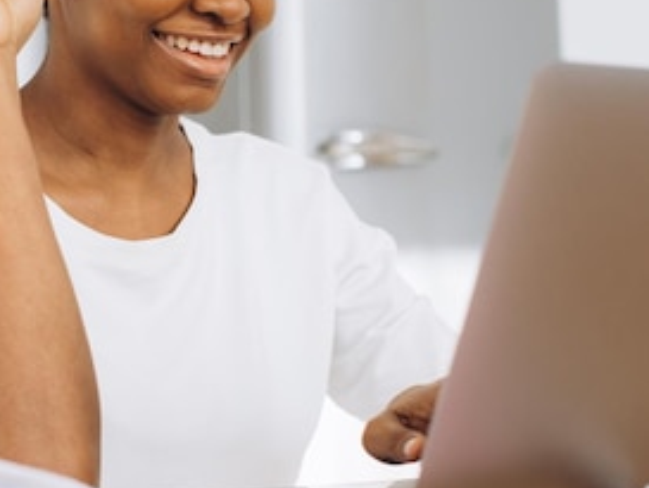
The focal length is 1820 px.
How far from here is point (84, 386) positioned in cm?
127

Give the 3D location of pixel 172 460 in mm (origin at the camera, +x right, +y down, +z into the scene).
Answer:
(-129, 183, 1545)

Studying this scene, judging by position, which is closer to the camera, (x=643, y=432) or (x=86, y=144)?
(x=643, y=432)

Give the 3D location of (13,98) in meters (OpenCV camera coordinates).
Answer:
(-0.23, -0.11, 1.33)

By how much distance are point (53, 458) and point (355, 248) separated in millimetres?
610

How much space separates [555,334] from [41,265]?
0.47 metres

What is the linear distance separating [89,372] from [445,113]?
2.11 m

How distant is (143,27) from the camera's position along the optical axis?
5.13 feet

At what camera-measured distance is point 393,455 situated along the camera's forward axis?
133cm

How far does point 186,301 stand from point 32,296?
0.35 metres

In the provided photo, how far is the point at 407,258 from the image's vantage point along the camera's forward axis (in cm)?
329

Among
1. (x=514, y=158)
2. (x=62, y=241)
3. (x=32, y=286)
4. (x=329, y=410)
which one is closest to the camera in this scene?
(x=514, y=158)

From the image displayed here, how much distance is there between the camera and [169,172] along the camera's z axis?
1703 mm

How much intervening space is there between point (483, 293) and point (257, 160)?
0.91m

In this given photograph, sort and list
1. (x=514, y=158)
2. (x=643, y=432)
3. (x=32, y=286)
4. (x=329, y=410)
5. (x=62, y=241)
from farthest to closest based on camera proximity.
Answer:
(x=329, y=410) → (x=62, y=241) → (x=32, y=286) → (x=643, y=432) → (x=514, y=158)

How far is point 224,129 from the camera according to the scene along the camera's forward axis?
3.13 metres

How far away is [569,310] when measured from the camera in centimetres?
93

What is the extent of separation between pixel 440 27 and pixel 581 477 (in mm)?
2396

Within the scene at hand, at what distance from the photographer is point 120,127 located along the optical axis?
5.39ft

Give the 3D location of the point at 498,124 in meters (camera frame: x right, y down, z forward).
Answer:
(0.32, -0.22, 3.41)

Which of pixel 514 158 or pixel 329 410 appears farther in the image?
pixel 329 410

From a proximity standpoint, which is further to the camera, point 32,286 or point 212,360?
point 212,360

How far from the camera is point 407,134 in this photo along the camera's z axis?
10.8ft
